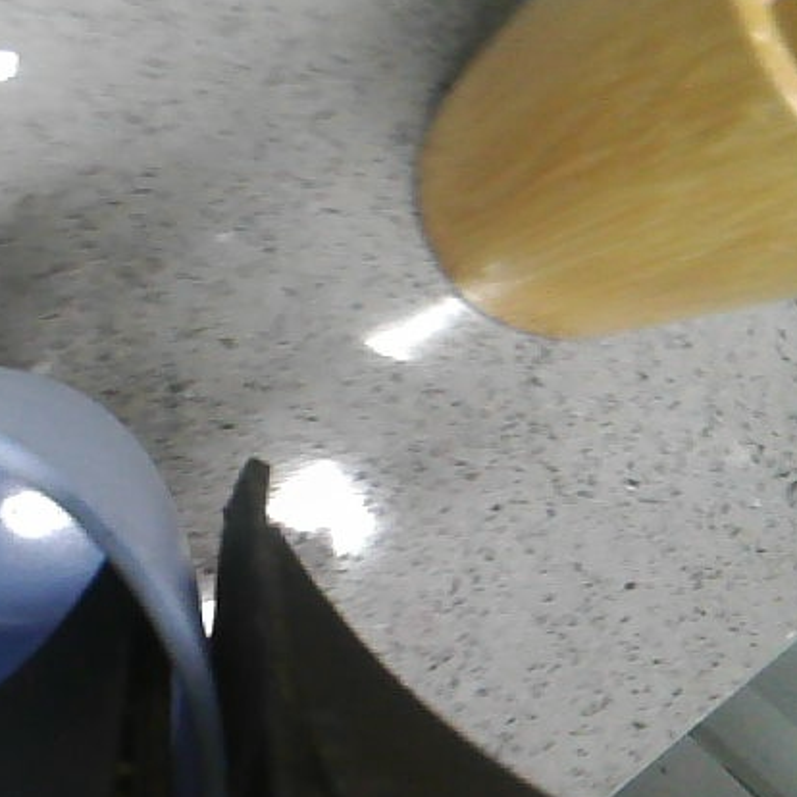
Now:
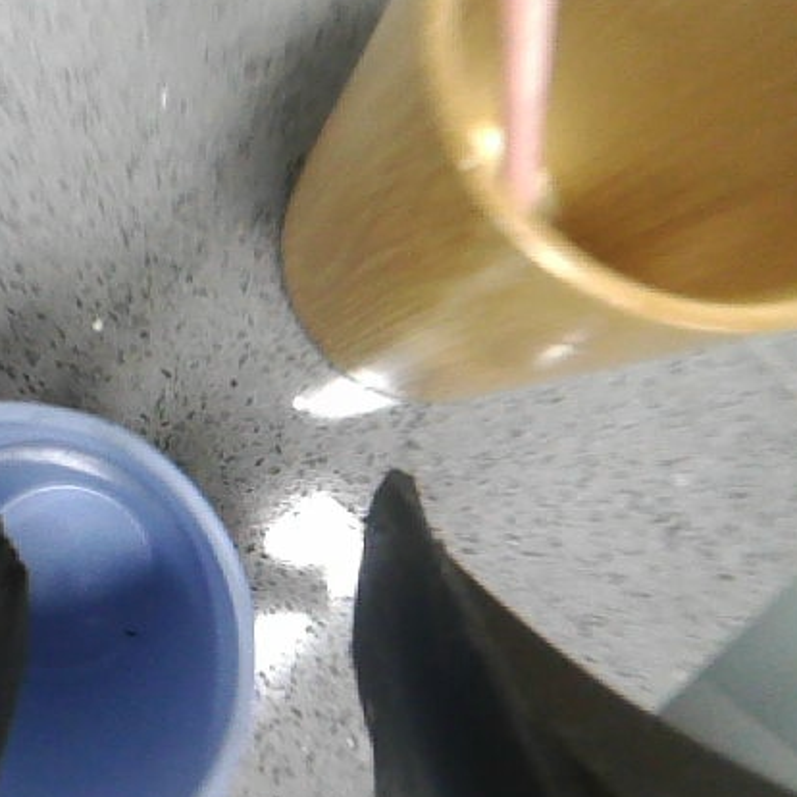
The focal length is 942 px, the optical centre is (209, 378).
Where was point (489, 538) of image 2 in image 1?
[607, 481]
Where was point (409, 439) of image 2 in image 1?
[532, 376]
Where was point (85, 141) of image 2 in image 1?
[222, 46]
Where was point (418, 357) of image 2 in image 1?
[585, 278]
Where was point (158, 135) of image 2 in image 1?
[297, 45]
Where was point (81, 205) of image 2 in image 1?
[214, 112]
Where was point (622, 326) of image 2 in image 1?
out of view
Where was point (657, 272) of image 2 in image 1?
out of view
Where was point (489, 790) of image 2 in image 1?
on the gripper
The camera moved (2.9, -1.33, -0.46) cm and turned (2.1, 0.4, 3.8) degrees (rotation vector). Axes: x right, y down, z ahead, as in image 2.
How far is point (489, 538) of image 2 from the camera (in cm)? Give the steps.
In image 1: (607, 481)
Lens distortion: small
Without the rotation = (607, 481) rotated by (-2.1, -0.4, -3.8) degrees = (608, 489)
Parallax in x = 608 - 489 = 119 px
Pixels from centre = 608 - 209 = 399 px
Depth = (focal length * move right - pixels from centre * move ahead) / parallax = (942 * 2.9 - 399 * (-0.46)) / 119 = (2731.8 - (-183.54)) / 119 = 2915.34 / 119 = 24.5 cm
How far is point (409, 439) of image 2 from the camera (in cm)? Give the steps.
In image 1: (532, 376)
Lens distortion: small
Without the rotation = (532, 376) rotated by (-2.1, -0.4, -3.8) degrees = (525, 389)
Parallax in x = 525 - 409 = 116 px
Pixels from centre = 525 - 209 = 316 px
Depth = (focal length * move right - pixels from centre * move ahead) / parallax = (942 * 2.9 - 316 * (-0.46)) / 116 = (2731.8 - (-145.36)) / 116 = 2877.16 / 116 = 24.8 cm
